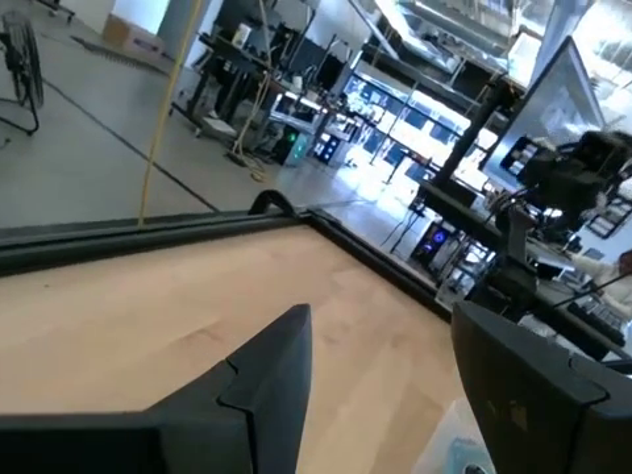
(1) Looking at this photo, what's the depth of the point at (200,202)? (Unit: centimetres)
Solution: 305.1 cm
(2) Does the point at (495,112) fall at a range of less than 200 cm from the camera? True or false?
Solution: true
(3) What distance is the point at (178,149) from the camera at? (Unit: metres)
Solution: 3.780 m
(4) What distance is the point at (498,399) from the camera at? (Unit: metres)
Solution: 0.079 m
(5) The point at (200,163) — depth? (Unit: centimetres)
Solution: 373.2 cm
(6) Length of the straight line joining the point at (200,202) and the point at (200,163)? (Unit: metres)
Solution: 0.801 m
